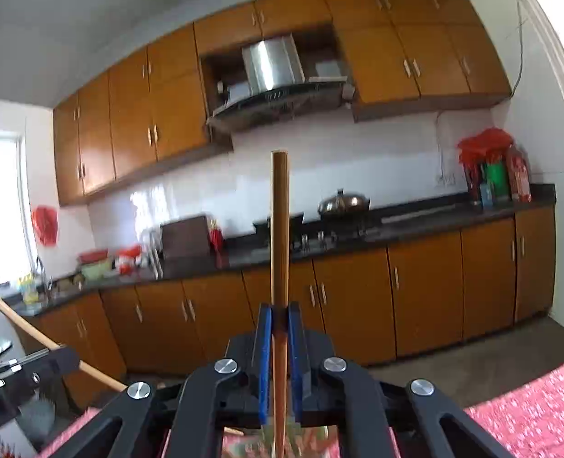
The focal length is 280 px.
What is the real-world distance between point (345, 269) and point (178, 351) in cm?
116.7

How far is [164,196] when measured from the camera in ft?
6.992

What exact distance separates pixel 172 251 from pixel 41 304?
3.636 ft

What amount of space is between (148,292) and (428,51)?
230.0 centimetres

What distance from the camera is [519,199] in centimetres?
126.8

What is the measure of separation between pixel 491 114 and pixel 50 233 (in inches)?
142.89

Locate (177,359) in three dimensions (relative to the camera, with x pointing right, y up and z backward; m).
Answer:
(-0.684, -0.848, -1.617)

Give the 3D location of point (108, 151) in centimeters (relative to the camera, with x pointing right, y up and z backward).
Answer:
(-129.0, 58.9, -176.7)

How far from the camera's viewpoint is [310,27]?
4.783 ft

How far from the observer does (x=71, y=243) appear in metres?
2.033

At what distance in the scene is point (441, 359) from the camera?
4.197ft

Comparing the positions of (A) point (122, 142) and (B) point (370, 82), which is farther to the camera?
(A) point (122, 142)

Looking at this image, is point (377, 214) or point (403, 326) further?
point (377, 214)

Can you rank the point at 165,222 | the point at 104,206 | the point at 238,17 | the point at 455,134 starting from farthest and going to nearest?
1. the point at 104,206
2. the point at 165,222
3. the point at 455,134
4. the point at 238,17

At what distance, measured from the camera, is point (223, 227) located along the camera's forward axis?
80.75 inches

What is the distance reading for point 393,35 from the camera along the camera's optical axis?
1.339 meters

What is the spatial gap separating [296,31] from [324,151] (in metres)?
0.855

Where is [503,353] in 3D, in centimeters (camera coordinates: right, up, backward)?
(123.7, -67.5, -108.3)

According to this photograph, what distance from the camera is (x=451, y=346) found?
4.423 ft

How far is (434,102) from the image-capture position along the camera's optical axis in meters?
1.474

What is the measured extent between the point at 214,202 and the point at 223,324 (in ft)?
3.031

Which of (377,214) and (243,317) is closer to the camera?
(243,317)

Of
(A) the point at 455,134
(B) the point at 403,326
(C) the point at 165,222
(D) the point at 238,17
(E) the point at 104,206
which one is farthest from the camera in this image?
(E) the point at 104,206
